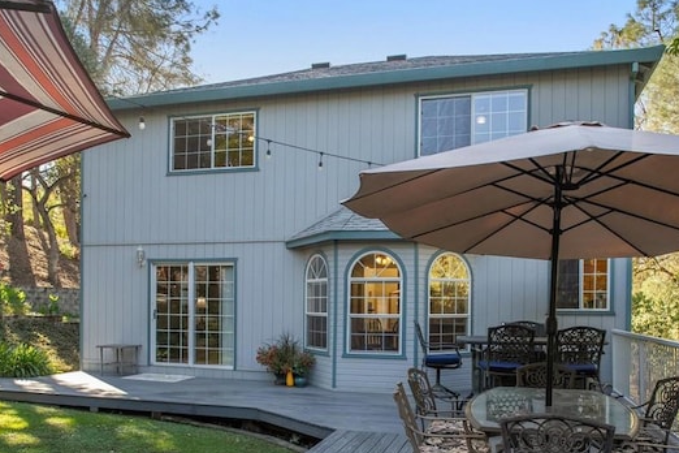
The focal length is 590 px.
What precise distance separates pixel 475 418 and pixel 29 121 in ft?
8.86

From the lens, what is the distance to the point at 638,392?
21.0ft

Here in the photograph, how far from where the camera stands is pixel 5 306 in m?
14.0

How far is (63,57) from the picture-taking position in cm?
209

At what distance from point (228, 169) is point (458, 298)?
435 cm

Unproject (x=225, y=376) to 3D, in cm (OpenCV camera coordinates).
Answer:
(-186, 246, 964)

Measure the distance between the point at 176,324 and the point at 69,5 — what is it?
34.5ft

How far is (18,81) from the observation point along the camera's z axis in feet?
7.66

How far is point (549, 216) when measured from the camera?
4.32 m

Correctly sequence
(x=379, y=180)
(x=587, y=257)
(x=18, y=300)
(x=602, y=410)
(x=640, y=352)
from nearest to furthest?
(x=379, y=180) < (x=602, y=410) < (x=587, y=257) < (x=640, y=352) < (x=18, y=300)

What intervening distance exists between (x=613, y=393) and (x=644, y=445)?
403cm

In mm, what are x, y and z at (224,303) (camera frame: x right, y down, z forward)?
(-1908, 1286, 9777)

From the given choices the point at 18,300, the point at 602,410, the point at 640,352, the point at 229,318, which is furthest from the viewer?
the point at 18,300

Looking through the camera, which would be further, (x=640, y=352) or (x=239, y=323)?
(x=239, y=323)

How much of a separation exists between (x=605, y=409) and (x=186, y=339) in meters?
7.74

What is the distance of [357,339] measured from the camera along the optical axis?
27.1 feet

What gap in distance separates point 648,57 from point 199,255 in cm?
737

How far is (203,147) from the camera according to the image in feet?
33.0

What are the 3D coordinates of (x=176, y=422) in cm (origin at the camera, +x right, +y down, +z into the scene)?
(-212, 255, 768)

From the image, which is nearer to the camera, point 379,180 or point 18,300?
point 379,180

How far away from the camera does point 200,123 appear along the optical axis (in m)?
10.1

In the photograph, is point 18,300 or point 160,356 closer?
point 160,356

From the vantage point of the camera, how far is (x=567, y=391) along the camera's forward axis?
414 centimetres
